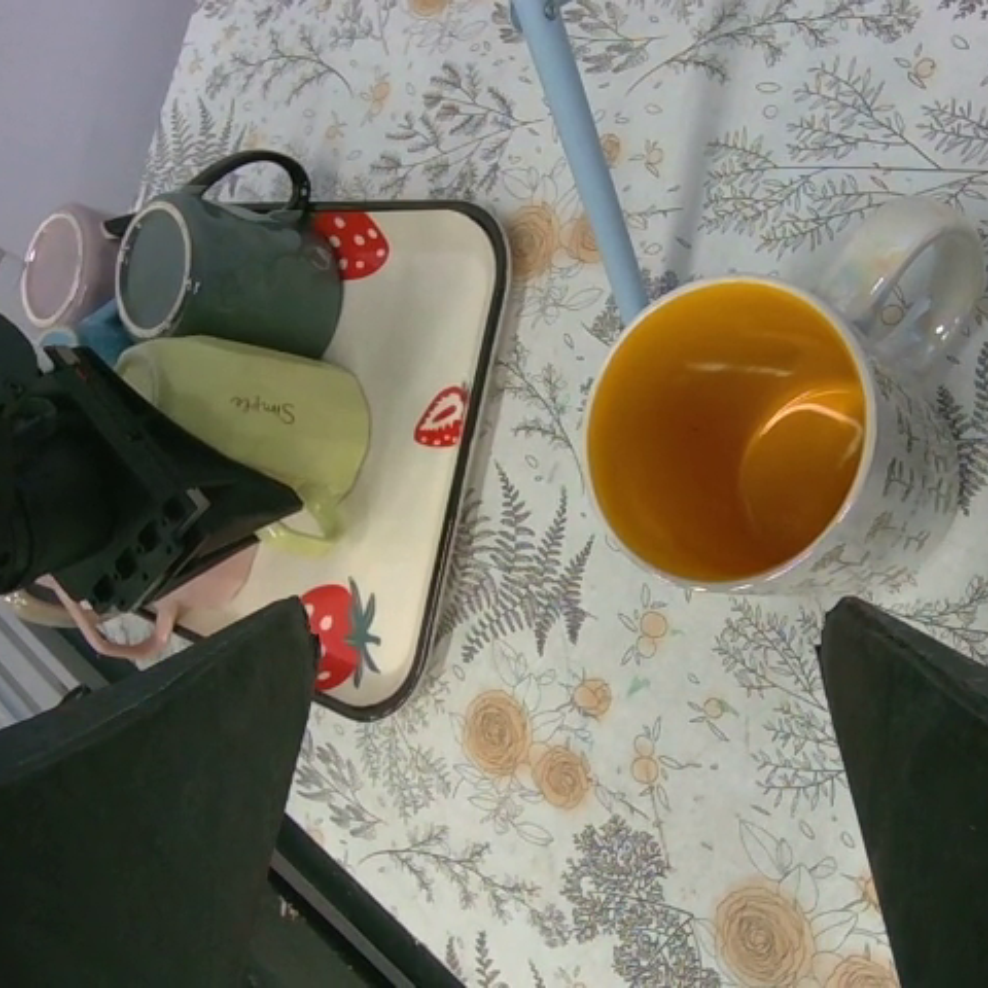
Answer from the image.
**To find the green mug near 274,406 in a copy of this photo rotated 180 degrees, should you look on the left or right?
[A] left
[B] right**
B

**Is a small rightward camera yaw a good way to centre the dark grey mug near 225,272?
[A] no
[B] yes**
A

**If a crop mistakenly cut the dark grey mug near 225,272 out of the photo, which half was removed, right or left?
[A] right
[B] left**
B

